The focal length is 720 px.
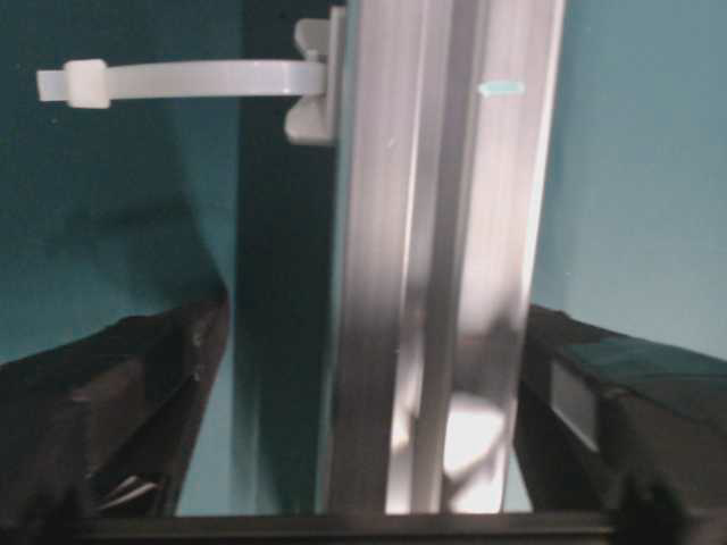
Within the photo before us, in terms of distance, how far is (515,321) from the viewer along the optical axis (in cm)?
11.9

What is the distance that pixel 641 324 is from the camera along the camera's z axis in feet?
0.501

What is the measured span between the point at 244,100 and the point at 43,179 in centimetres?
4.4

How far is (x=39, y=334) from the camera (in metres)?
0.154

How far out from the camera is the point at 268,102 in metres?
0.141

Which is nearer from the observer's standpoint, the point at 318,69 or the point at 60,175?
the point at 318,69

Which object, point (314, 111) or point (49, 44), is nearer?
point (314, 111)

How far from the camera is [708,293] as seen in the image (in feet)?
0.497

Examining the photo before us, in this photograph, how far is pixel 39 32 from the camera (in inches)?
5.45

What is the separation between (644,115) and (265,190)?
0.077 metres

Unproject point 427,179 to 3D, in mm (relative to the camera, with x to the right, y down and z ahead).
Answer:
(11, -13, 104)

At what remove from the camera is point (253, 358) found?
0.153 meters

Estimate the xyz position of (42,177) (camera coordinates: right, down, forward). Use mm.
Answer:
(-62, -18, 144)

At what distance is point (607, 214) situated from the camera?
14.8cm

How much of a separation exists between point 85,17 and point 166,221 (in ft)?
0.137

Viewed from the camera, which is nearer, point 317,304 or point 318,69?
point 318,69

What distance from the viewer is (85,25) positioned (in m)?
0.138

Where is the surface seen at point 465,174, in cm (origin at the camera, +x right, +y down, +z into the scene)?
(1.6, -1.3, 9.9)

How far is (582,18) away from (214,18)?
71 mm

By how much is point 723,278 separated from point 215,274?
10.6 centimetres

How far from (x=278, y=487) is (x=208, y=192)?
67mm
